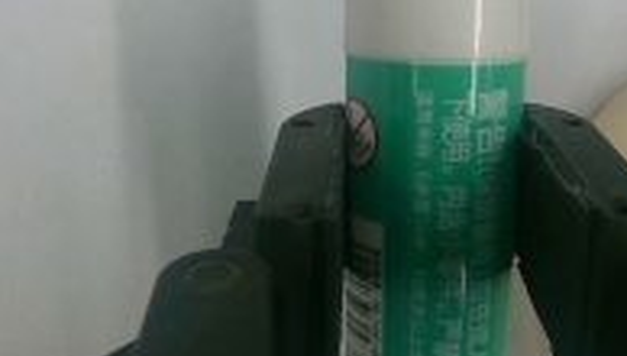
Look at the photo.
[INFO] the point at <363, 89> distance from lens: 90 mm
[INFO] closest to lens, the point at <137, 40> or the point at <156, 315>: The point at <156, 315>
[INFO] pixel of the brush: Not in frame
